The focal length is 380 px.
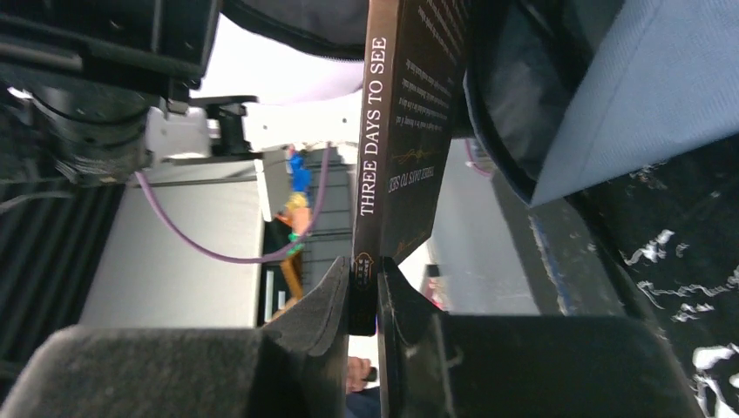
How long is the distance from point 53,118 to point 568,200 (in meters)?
0.361

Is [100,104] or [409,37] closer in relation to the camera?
[409,37]

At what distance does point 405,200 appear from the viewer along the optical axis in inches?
6.27

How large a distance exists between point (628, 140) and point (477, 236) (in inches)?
16.86

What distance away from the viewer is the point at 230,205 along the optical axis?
3.153 m

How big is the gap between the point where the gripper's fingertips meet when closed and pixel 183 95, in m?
0.127

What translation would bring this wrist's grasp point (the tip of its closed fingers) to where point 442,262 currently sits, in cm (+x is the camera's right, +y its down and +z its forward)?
(15.5, 8.6, 65.2)

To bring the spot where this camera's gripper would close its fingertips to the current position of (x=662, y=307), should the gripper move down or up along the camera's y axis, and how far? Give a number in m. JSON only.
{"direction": "down", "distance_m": 0.040}

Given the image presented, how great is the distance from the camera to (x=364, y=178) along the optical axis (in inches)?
4.61

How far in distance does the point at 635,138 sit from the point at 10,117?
0.303 meters

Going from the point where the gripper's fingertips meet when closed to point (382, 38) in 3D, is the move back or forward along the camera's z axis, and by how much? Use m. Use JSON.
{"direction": "back", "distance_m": 0.042}

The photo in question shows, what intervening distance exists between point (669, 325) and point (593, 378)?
10.26 inches

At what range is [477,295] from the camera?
58.7cm

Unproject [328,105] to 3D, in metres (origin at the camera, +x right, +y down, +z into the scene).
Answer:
(-0.050, -0.128, 0.452)

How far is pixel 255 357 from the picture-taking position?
0.104 ft

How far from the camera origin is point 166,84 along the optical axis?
0.625ft

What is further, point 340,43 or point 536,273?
point 536,273

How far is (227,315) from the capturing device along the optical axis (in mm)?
2590

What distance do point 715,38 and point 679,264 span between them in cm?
14.0

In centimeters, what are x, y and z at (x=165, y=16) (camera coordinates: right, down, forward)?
(-9.4, -9.0, 17.1)

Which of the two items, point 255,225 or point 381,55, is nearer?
point 381,55

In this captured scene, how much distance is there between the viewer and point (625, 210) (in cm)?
25.6

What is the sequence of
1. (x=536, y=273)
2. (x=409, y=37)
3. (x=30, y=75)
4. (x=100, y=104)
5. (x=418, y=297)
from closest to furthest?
1. (x=418, y=297)
2. (x=409, y=37)
3. (x=30, y=75)
4. (x=100, y=104)
5. (x=536, y=273)

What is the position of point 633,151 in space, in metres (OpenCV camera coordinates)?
(0.105, -0.025, 0.149)

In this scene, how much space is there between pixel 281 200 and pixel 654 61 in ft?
3.462

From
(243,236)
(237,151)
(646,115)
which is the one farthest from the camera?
(243,236)

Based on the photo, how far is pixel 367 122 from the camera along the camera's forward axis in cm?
11.3
